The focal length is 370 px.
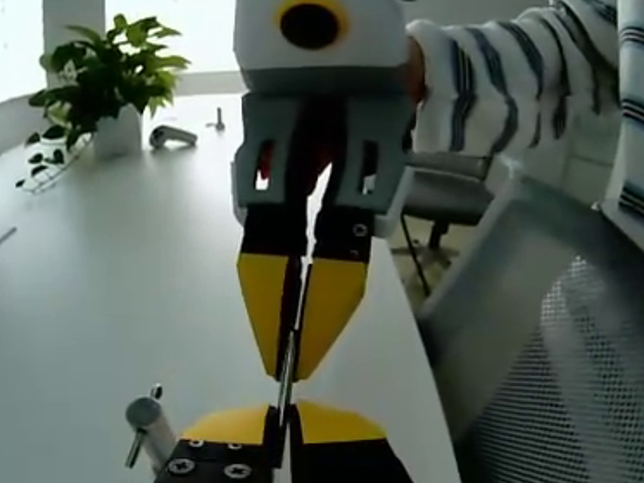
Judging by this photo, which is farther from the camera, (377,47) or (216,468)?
(377,47)

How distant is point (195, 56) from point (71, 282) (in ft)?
7.68

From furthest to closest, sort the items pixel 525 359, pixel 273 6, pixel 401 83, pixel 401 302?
pixel 401 302, pixel 525 359, pixel 401 83, pixel 273 6

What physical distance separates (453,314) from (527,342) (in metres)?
0.08

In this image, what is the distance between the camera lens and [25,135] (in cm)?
123.2

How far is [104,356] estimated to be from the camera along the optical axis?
0.842ft

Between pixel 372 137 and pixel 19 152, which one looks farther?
pixel 19 152

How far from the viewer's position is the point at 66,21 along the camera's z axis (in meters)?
1.89

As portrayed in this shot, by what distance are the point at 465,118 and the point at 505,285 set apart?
0.14 metres

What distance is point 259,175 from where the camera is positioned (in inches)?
6.43

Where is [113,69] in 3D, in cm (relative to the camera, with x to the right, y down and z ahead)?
(-47.4, -40.8, 68.6)

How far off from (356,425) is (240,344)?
0.22 metres

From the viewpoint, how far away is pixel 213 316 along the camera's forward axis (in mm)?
318

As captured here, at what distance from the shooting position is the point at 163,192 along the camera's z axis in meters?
0.57

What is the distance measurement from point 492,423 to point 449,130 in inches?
8.70

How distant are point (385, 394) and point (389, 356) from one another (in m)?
0.04

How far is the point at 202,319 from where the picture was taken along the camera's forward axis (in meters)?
0.31

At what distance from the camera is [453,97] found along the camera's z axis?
224mm

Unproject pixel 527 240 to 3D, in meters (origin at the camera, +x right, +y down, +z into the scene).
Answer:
(0.165, -0.001, 0.261)

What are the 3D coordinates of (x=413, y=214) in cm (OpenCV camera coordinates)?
(36.2, -10.5, 141.6)

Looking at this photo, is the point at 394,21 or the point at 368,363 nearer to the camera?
the point at 394,21

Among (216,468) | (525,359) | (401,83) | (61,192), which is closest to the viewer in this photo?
(216,468)

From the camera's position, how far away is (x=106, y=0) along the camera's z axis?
1857mm
